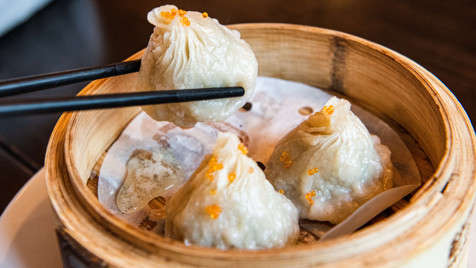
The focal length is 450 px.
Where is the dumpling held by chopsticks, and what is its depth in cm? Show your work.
Location: (194, 65)
Endpoints: (147, 16), (237, 108)
Size in the image = sqrt((237 - 147)^2 + (108 - 16)^2) = 129 px
Actual size: about 5.0 cm
Distance from the camera = focal length * actual size / size in the image = 450 * 5.0 / 129 = 17.4 cm
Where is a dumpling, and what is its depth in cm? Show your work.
Location: (231, 203)
Endpoints: (178, 190), (297, 222)
Size in the image = sqrt((297 - 178)^2 + (222 - 190)^2) = 123 px
Actual size: about 4.2 cm
Distance from the camera = focal length * actual size / size in the image = 450 * 4.2 / 123 = 15.4 cm
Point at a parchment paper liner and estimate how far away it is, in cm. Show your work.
Location: (261, 143)
Endpoints: (104, 158), (407, 148)
Size in the image = sqrt((407 - 104)^2 + (158 - 148)^2) = 303 px
Actual size: about 14.5 cm
Distance from the camera = focal length * actual size / size in the image = 450 * 14.5 / 303 = 21.5 cm
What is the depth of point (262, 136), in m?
0.221
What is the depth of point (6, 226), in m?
0.184
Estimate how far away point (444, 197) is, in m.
0.143
